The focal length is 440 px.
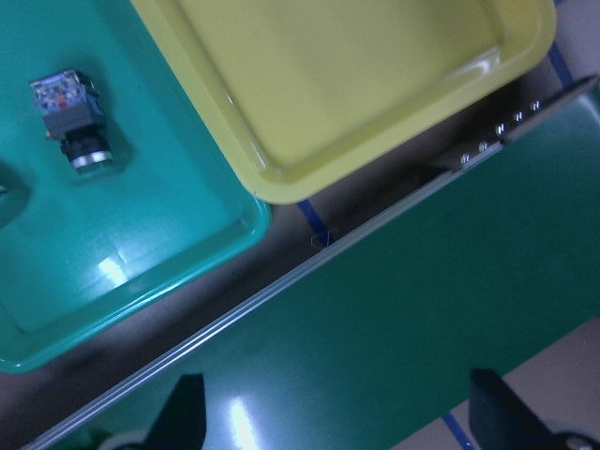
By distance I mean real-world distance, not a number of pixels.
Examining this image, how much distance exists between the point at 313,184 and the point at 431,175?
9.0 centimetres

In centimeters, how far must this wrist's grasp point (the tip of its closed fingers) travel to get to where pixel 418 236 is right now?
15.9

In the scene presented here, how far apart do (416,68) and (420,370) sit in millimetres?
228

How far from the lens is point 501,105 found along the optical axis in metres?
0.35

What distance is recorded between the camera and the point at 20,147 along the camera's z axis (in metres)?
0.33

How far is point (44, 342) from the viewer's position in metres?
0.34

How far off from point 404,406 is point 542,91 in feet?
0.89

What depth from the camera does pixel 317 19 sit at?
0.33 metres

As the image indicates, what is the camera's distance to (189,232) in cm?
34.9

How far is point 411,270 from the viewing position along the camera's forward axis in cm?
29.9

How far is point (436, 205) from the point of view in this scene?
29.2cm

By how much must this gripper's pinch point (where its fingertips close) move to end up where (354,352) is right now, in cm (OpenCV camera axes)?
(2.6, 3.3, 14.8)

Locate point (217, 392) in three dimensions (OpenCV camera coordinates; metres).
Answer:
(-0.060, 0.117, 0.306)

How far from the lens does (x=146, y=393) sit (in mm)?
302

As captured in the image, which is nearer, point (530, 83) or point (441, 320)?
point (441, 320)

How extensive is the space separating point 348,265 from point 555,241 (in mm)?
146

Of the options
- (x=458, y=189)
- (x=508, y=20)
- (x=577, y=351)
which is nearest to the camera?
(x=458, y=189)

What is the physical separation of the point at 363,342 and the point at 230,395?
0.331 ft

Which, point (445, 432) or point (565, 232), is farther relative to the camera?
point (445, 432)

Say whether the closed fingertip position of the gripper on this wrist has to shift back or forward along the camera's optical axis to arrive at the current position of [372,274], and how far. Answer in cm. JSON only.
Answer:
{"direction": "forward", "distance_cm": 13.8}

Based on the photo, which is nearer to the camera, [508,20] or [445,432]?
[508,20]

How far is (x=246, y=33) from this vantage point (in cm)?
32.5

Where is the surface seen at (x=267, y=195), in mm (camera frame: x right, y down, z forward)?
(-25, -22, 320)

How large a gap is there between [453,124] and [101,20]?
0.28 m

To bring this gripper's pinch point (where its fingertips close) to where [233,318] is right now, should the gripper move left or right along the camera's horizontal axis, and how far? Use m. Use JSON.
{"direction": "left", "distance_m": 0.058}

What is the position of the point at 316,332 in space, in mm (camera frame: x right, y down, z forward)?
(10, 75, 303)

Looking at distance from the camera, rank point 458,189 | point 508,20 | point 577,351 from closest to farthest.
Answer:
point 458,189
point 508,20
point 577,351
